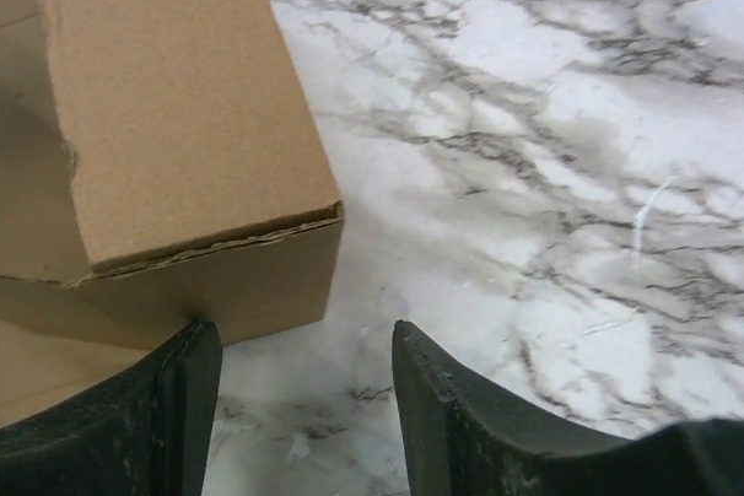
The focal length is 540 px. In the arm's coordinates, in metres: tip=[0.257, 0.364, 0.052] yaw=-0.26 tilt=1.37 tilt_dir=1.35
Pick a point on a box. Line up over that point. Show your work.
Box: at (90, 198)
Spot straight below the gripper: (303, 333)
Gap right in the picture ≈ -0.029 m
Gap up in the picture ≈ 0.007 m
Picture right, in the arm's axes = (cos(yaw), sin(yaw)) = (cos(-0.26), sin(-0.26)) = (0.966, -0.257)
Picture up, in the arm's axes = (-sin(yaw), cos(yaw)) = (0.257, 0.966)
Move = gap right × picture right + gap up × picture up = -0.029 × (0.966, -0.257) + 0.007 × (0.257, 0.966) = (-0.026, 0.014) m
New position = tip + move = (0.257, 0.364) + (-0.026, 0.014) = (0.231, 0.378) m
Length of the move = √((-0.026)² + 0.014²) = 0.030 m
Lined up to begin with (within 0.02 m)? 0.030 ≥ 0.02, so no
